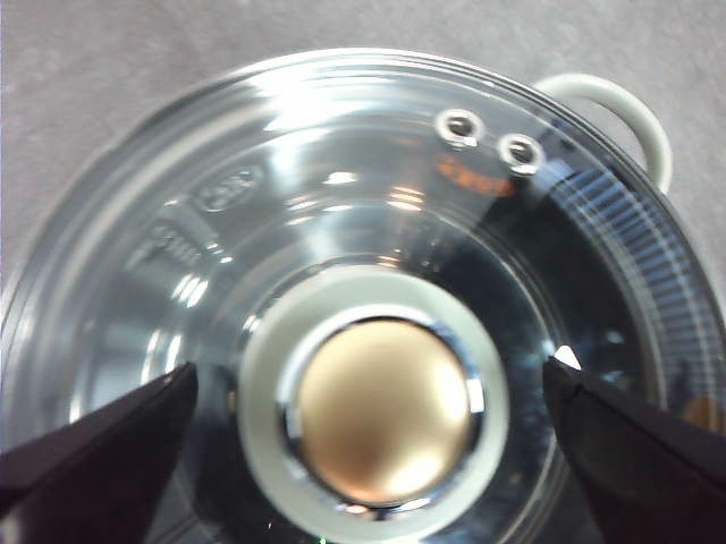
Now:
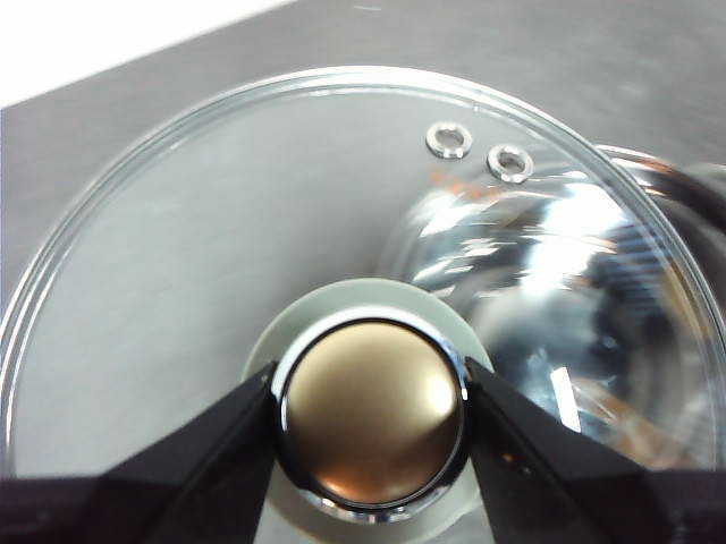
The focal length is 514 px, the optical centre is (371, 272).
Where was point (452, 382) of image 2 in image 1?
moved
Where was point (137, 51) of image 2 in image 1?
out of view
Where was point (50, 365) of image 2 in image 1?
out of view
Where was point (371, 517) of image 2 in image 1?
moved
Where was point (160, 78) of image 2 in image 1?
out of view
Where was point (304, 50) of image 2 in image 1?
out of view
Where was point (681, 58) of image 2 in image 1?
out of view
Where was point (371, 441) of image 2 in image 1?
moved
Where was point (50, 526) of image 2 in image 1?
on the gripper
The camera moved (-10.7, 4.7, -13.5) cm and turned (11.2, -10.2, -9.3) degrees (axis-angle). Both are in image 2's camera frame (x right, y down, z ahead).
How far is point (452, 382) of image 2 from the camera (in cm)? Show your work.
In image 1: it moved, so can't triangulate
Depth by eye ≈ 10.9 cm
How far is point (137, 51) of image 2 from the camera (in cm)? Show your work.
In image 1: out of view, so can't triangulate
Depth by eye ≈ 58.7 cm
